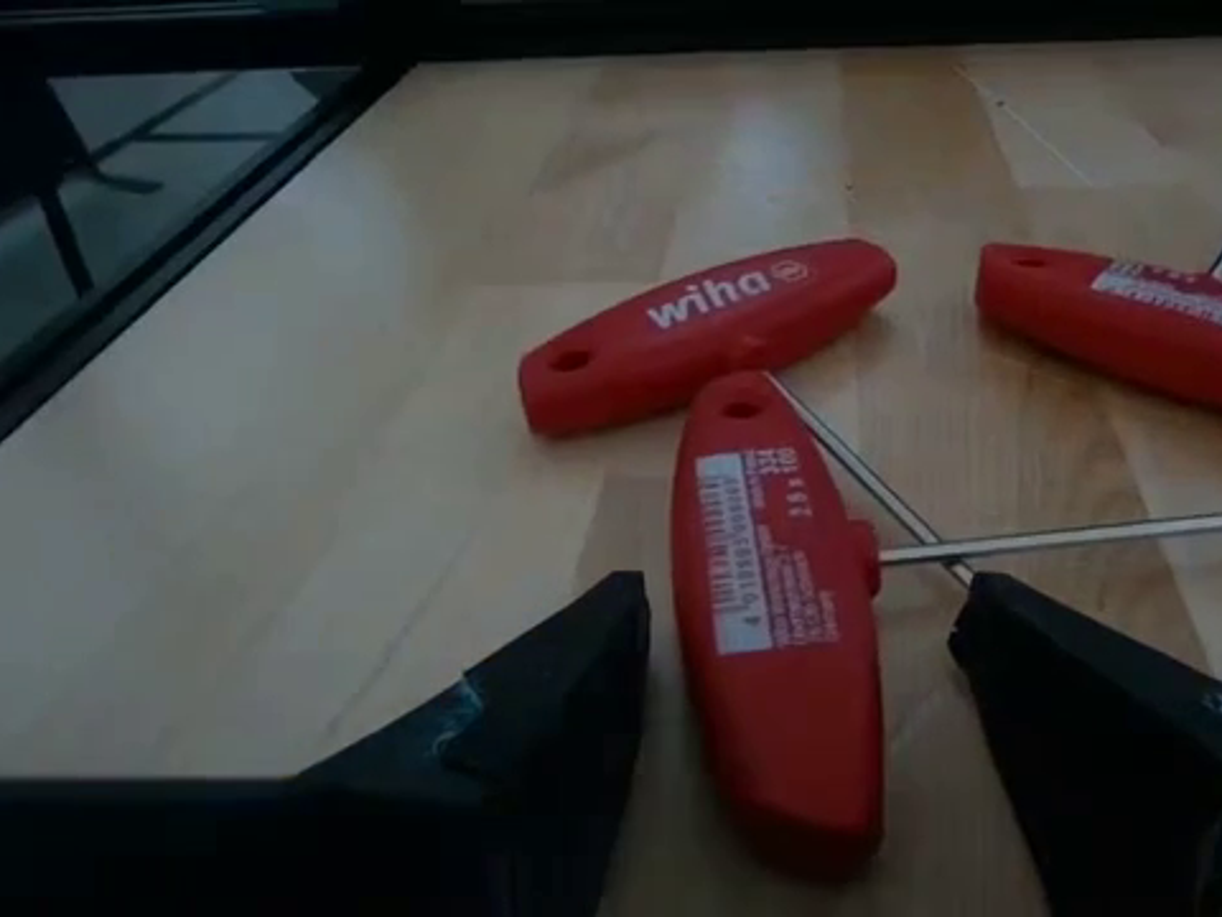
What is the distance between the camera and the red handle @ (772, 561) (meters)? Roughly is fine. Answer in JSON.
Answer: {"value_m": 0.10}
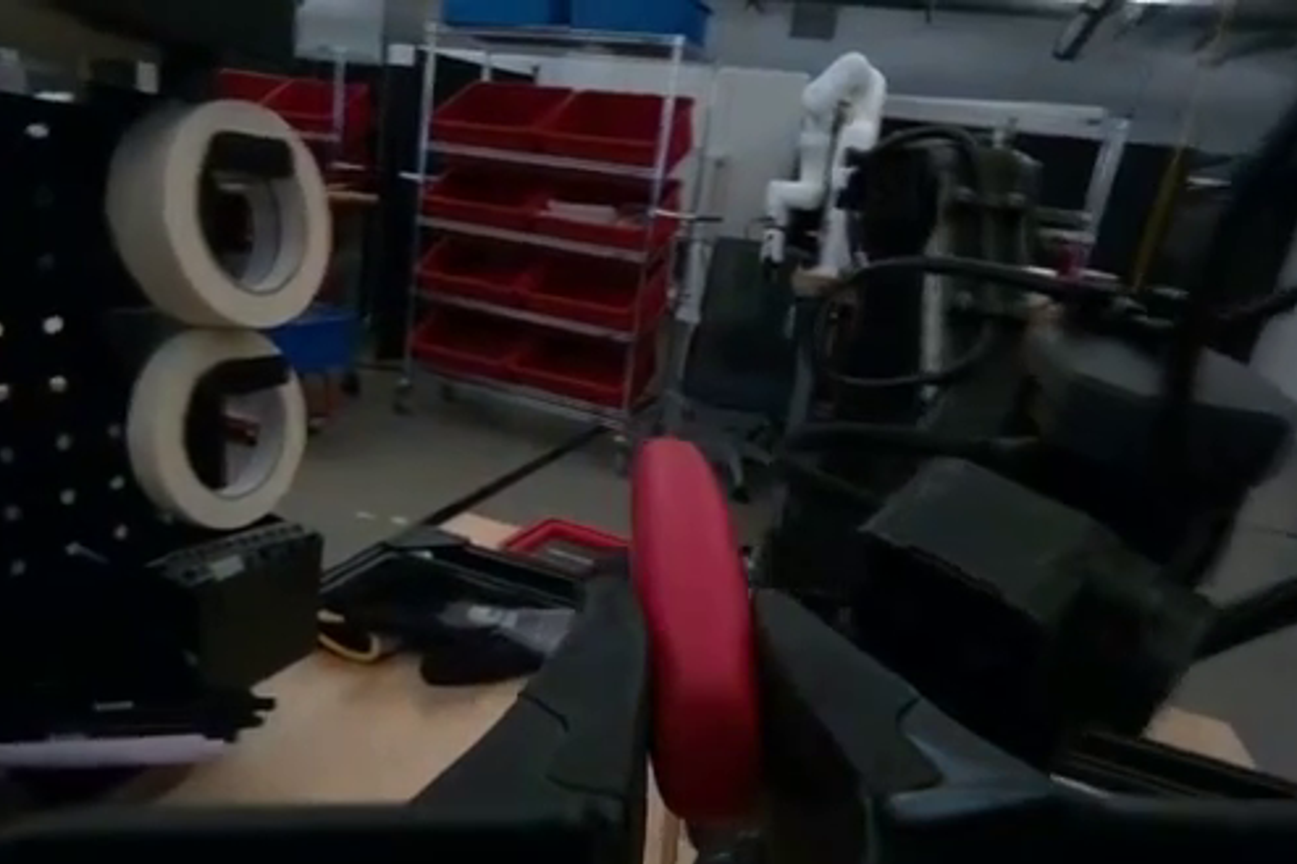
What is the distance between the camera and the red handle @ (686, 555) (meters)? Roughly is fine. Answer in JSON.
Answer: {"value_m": 0.10}
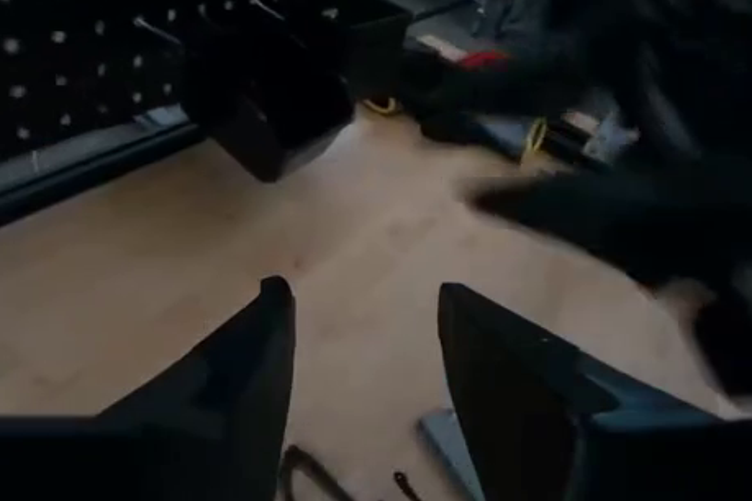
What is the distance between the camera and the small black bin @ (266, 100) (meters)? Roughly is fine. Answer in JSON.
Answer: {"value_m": 0.37}
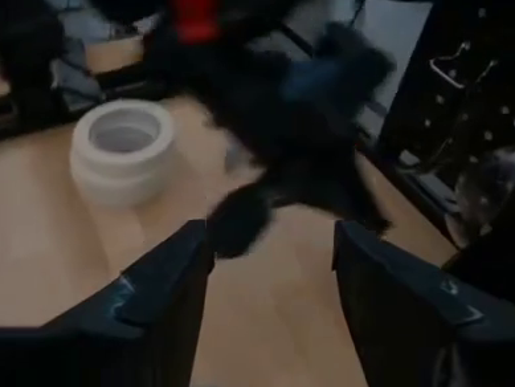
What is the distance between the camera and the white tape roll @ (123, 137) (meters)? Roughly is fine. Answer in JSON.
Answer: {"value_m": 0.52}
